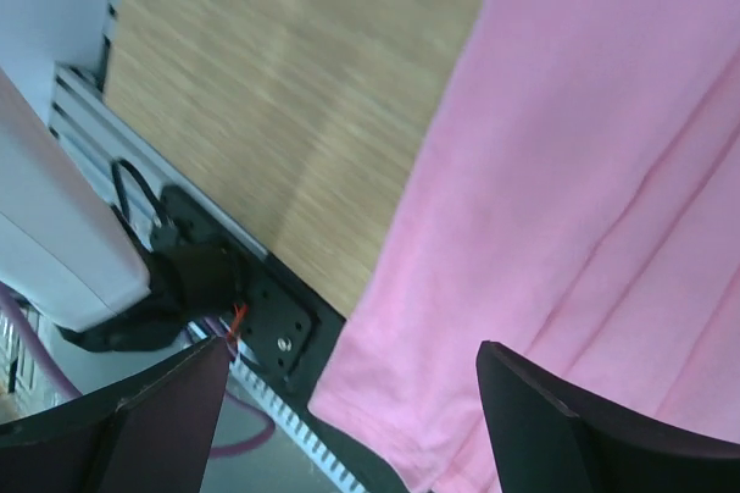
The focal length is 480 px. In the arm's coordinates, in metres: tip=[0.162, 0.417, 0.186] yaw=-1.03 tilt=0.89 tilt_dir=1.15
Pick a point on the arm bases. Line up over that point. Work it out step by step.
Arm bases: pixel (174, 294)
Spot straight below the gripper: (509, 285)
Gap right in the picture ≈ -0.204 m
Gap up in the picture ≈ -0.017 m
Picture right, in the arm's axes = (cos(yaw), sin(yaw)) = (cos(-1.03), sin(-1.03)) = (0.515, -0.857)
Picture up, in the arm's axes = (-sin(yaw), cos(yaw)) = (0.857, 0.515)
Move = gap right × picture right + gap up × picture up = -0.204 × (0.515, -0.857) + (-0.017) × (0.857, 0.515) = (-0.120, 0.166) m
Goal = tip + move = (0.162, 0.417) + (-0.120, 0.166) = (0.042, 0.583) m
Distance to move = √((-0.120)² + 0.166²) = 0.205 m
Lined up before the move (within 0.02 m)? 0.205 ≥ 0.02, so no
